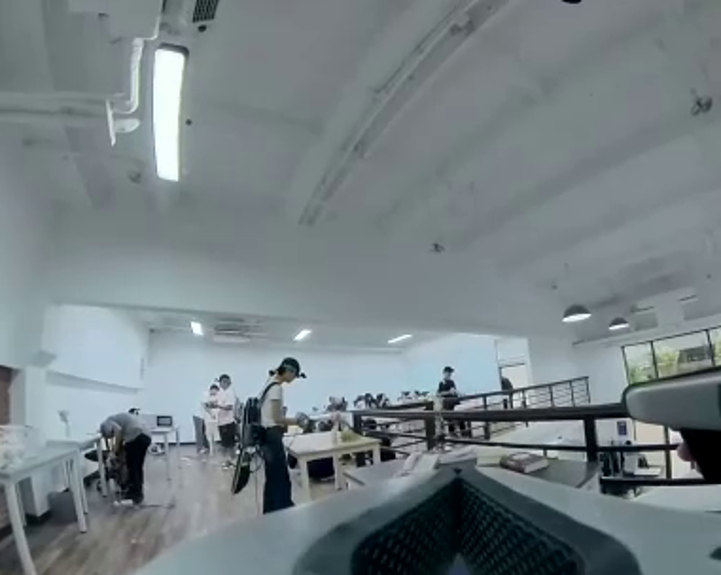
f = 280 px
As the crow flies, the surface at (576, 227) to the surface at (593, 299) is 2.81 metres.
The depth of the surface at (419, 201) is 3.80 metres.
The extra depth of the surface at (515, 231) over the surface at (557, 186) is 1.02 metres.
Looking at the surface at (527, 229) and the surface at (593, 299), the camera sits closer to the surface at (527, 229).
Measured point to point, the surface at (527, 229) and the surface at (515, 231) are 0.19 metres apart.
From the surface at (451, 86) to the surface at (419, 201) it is 1.68 metres.
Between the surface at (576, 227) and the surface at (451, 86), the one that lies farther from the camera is the surface at (576, 227).
